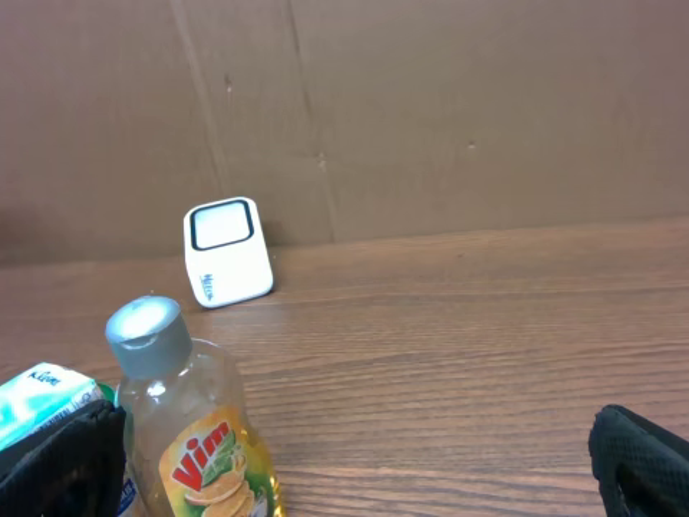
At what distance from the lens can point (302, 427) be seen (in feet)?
1.151

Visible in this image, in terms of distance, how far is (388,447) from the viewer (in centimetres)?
31.9

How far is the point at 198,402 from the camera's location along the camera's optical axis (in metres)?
0.214

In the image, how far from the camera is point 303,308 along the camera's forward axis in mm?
509

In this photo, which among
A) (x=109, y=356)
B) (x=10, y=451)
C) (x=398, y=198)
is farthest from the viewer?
(x=398, y=198)

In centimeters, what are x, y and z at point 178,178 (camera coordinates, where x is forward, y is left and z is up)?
(67.0, 23.3, 11.3)

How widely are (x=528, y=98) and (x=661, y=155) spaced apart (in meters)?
0.171

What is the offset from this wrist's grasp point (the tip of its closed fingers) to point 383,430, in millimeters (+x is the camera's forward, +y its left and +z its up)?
(238, -24, -88)

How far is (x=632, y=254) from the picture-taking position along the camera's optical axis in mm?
490

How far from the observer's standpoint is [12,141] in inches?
27.55

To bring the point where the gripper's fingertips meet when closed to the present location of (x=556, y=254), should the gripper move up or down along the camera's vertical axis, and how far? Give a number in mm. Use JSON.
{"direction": "up", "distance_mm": 39}

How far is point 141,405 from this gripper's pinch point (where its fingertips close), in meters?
0.151

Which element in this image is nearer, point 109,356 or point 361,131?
point 109,356

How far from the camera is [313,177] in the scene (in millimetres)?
626

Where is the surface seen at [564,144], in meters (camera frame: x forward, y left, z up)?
(0.541, -0.264, 0.137)

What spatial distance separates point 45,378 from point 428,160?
460 millimetres

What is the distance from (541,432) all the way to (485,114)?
37.8 centimetres

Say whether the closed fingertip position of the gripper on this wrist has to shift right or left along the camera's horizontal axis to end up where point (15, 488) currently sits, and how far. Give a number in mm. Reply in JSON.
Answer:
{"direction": "left", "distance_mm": 52}

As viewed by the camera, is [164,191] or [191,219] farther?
[164,191]

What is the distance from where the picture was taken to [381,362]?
0.402 metres

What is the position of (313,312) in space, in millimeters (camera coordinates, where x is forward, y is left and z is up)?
(496, 32, -57)

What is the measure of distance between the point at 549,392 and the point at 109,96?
0.636 meters

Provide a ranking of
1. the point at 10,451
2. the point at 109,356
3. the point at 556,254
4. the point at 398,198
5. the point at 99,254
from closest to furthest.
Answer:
1. the point at 10,451
2. the point at 109,356
3. the point at 556,254
4. the point at 398,198
5. the point at 99,254

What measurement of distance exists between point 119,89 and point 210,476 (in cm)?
56.9

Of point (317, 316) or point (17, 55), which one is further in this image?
point (17, 55)

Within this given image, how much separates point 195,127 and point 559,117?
459 mm

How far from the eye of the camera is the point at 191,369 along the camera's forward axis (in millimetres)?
215
